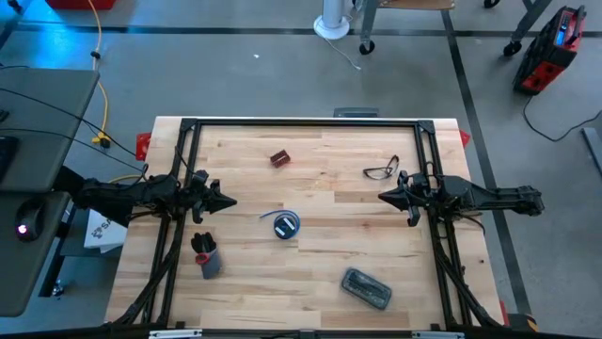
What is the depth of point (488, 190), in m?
0.87
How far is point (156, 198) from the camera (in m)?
0.84
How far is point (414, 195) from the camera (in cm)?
85.3
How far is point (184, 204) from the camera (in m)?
0.86
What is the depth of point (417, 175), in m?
0.84
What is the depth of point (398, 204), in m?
0.88
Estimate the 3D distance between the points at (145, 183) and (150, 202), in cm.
7.3
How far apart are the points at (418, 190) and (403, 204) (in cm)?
5.9
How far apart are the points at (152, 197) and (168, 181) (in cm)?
8.8
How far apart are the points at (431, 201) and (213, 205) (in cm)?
62.6
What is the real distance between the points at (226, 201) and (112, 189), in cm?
33.4
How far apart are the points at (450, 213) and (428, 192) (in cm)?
16.6
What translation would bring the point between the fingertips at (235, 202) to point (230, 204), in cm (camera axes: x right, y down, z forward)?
-1.3, 0.5, -0.5
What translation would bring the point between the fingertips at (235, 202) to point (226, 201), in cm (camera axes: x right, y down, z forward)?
-2.4, -0.7, -1.4
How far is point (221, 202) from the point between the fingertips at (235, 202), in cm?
4.0
